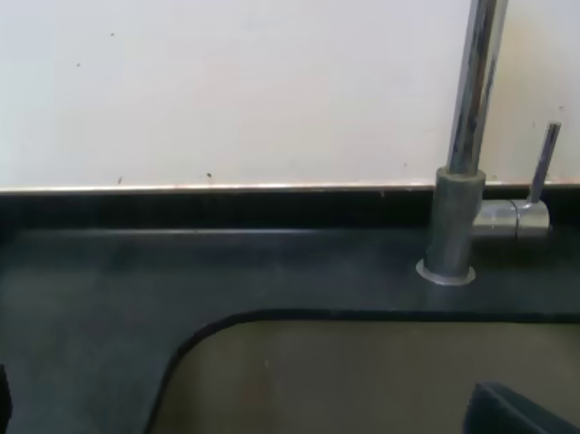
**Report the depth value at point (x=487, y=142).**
~49.4 cm

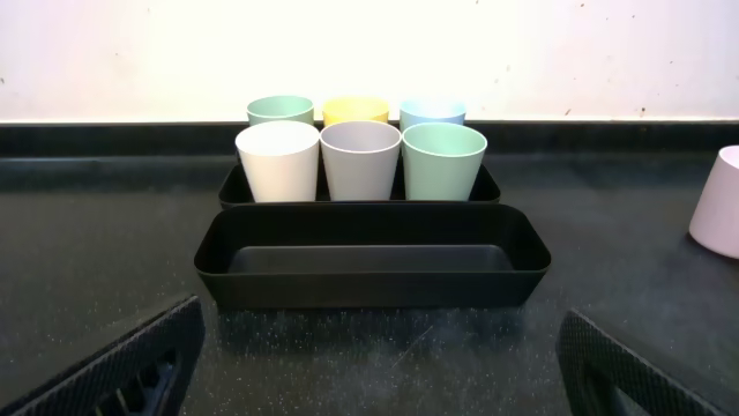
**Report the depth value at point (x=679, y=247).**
~34.9 cm

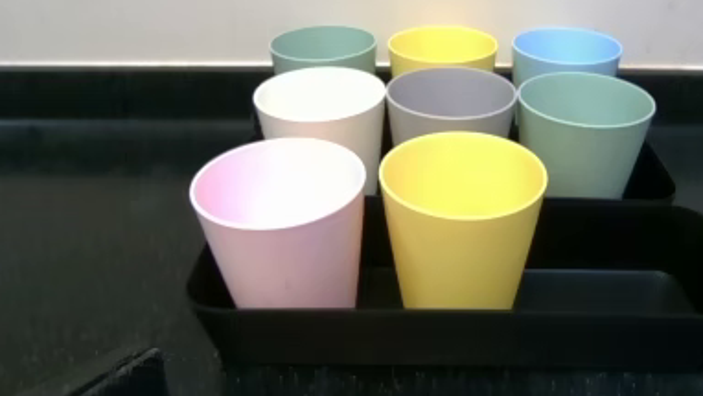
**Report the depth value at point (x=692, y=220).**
~29.2 cm

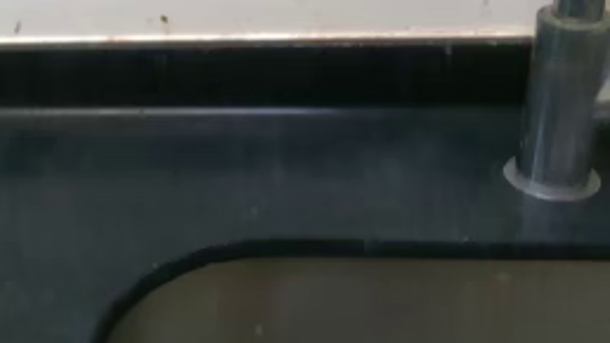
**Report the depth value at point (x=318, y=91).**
~49.5 cm

